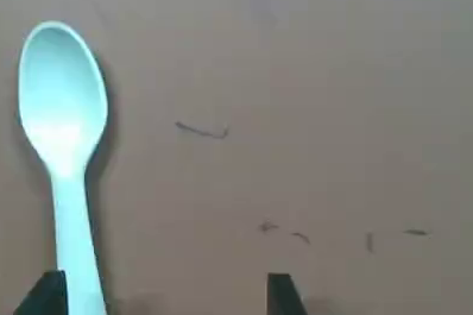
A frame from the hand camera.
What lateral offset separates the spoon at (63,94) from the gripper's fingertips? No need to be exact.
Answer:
4 centimeters to the left
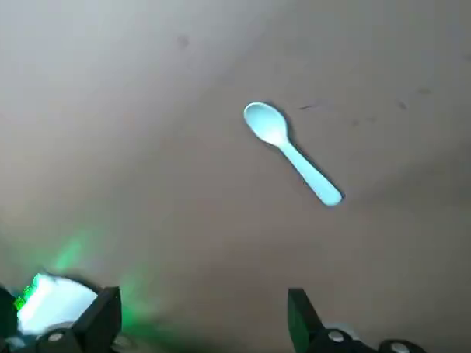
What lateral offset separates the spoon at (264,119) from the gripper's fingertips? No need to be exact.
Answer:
5 centimeters to the right
